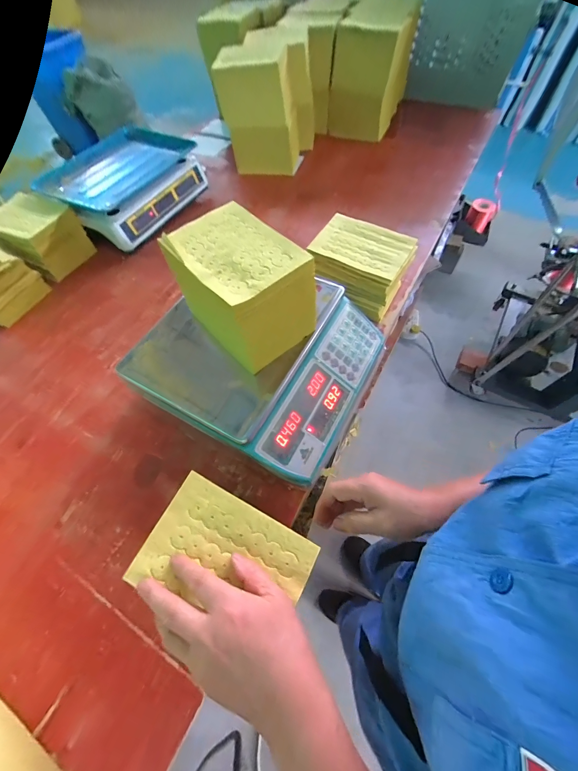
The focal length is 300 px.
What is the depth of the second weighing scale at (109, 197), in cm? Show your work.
Edges: (82, 224), (194, 140)
Real size ≈ 34.3 cm
Size in the image = √((194 - 82)² + (224 - 140)²) = 140 px
Depth = focal length × real size / size in the image = 300 × 34.3 / 140 = 73.5 cm
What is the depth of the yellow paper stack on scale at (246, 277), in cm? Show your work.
Edges: (202, 215), (294, 346)
Real size ≈ 21.4 cm
Size in the image = √((294 - 202)² + (346 - 215)²) = 160 px
Depth = focal length × real size / size in the image = 300 × 21.4 / 160 = 40.1 cm
